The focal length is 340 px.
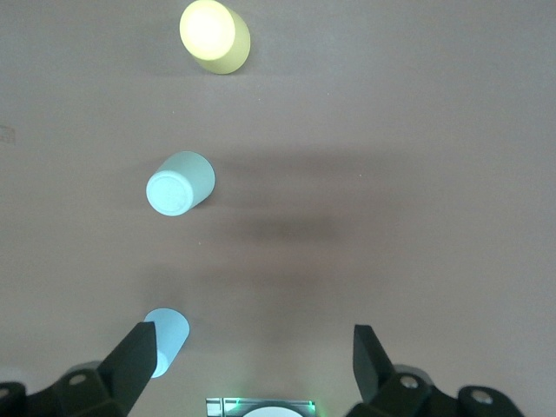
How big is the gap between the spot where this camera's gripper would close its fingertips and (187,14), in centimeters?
31.6

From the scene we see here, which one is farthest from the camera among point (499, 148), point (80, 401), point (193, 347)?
point (193, 347)

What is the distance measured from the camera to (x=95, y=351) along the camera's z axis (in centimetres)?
57.8

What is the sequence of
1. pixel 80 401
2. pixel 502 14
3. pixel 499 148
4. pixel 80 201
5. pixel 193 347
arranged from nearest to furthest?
pixel 80 401 < pixel 502 14 < pixel 499 148 < pixel 80 201 < pixel 193 347

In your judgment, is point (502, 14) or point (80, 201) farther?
point (80, 201)

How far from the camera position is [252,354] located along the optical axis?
575 mm

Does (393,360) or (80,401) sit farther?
(393,360)

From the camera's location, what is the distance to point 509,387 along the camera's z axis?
591 mm

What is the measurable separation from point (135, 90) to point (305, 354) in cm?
48.5

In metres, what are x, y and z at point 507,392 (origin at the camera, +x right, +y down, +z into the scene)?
(0.406, 0.326, 0.595)

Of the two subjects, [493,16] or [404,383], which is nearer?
[404,383]

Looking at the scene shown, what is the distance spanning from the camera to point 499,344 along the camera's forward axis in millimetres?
559

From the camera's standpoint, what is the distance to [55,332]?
56.5 cm

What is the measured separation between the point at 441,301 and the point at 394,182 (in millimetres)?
216

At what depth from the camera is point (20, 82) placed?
434 mm

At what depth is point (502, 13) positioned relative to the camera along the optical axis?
0.400m

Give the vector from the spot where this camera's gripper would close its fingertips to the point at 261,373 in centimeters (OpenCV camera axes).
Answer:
(-2.1, 22.9, 42.5)

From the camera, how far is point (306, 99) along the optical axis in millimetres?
436

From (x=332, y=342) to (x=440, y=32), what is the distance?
18.87 inches

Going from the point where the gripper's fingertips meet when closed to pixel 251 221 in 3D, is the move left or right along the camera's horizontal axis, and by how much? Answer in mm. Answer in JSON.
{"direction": "left", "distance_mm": 31}

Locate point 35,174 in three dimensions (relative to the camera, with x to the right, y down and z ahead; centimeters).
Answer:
(-34.9, -5.1, 47.4)

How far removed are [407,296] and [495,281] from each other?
13.8 cm

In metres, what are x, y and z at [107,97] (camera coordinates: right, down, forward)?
(-0.227, -0.147, 0.438)

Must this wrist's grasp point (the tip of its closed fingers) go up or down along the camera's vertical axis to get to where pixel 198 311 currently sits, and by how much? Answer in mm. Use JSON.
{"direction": "down", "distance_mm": 106}

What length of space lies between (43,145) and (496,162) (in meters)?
0.624

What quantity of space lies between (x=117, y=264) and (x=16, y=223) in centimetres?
15.7

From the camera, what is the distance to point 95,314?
55.2cm
